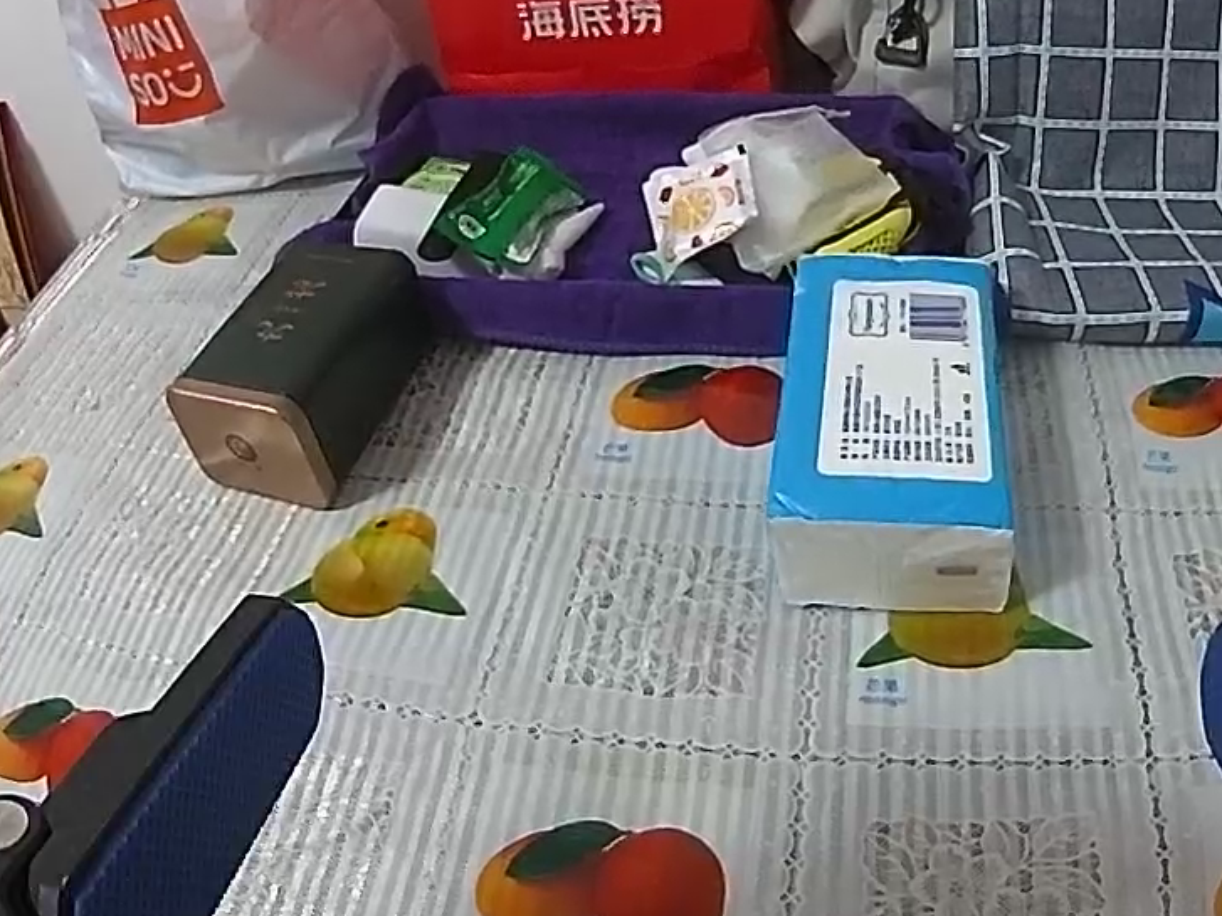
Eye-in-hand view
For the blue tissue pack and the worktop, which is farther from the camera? blue tissue pack
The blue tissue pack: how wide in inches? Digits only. 3.5
